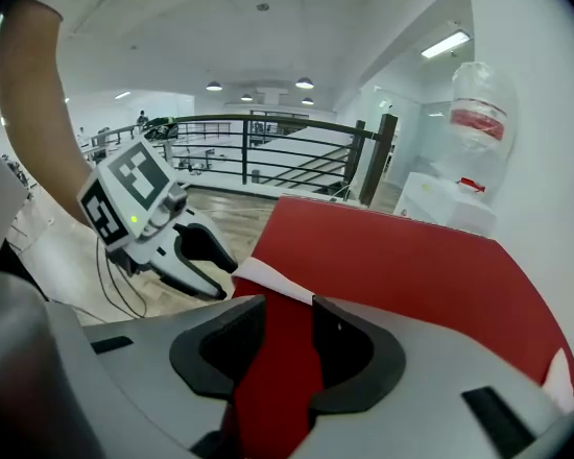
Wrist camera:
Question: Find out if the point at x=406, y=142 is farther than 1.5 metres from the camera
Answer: yes

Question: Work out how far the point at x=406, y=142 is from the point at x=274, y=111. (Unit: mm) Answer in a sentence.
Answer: The straight-line distance between the point at x=406, y=142 and the point at x=274, y=111 is 3600 millimetres.

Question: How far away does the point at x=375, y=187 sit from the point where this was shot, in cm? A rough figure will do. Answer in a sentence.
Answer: Relative to the camera, the point at x=375, y=187 sits at a depth of 178 centimetres.

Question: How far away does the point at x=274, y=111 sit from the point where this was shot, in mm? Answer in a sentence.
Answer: From where the picture was taken, the point at x=274, y=111 is about 3831 millimetres away.

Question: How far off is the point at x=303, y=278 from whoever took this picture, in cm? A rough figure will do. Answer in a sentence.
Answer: The point at x=303, y=278 lies at roughly 18 centimetres from the camera.

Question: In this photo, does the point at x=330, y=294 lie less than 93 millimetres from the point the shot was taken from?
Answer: no

